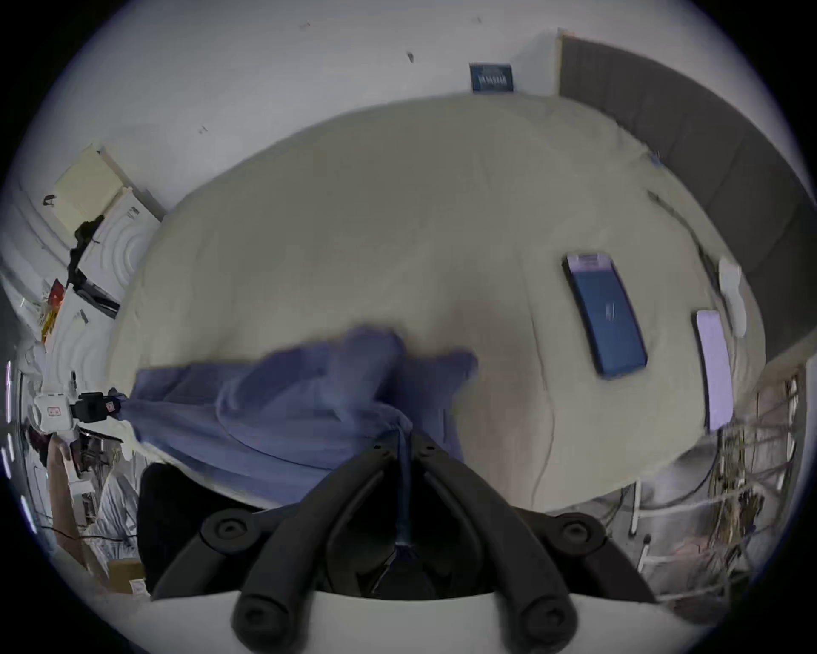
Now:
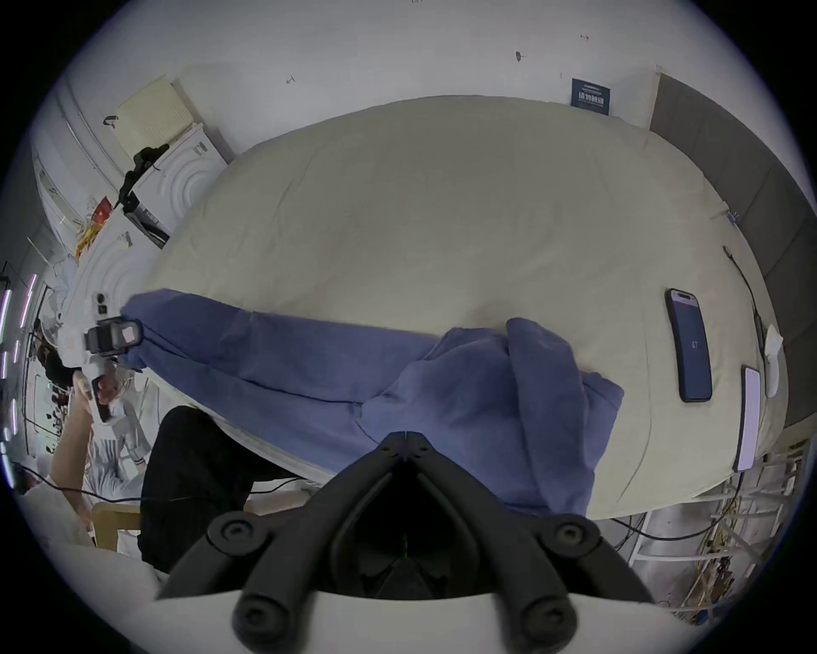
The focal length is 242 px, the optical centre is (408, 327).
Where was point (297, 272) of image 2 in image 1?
[210, 325]
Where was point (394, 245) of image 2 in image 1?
[275, 283]
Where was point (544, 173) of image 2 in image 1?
[416, 168]
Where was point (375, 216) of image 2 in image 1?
[263, 258]
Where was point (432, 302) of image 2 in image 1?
[303, 329]
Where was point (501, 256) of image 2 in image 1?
[362, 268]
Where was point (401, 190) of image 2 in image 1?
[284, 225]
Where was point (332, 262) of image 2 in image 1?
[233, 310]
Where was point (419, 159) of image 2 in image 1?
[302, 189]
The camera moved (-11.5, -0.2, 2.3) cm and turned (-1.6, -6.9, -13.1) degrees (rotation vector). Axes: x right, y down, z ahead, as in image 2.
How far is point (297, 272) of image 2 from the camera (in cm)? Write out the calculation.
Same point in image 1: (210, 325)
Lens distortion: too large to triangulate
Depth: about 33.1 cm
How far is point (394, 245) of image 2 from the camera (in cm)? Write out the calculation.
Same point in image 1: (275, 283)
Lens distortion: too large to triangulate
Depth: about 31.0 cm
